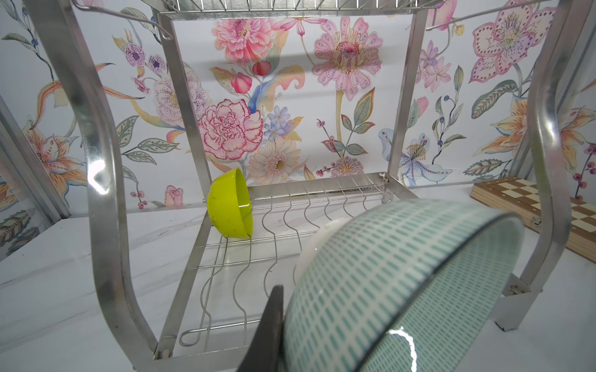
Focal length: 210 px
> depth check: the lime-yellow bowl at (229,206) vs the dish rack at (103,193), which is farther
lime-yellow bowl
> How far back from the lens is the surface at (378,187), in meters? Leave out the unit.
0.449
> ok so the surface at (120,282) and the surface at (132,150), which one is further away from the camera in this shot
surface at (132,150)
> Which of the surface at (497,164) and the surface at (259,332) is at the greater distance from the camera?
surface at (497,164)
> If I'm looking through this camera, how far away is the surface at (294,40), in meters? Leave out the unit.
0.430
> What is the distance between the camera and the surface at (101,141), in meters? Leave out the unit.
0.152
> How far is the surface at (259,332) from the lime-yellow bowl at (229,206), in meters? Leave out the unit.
0.243
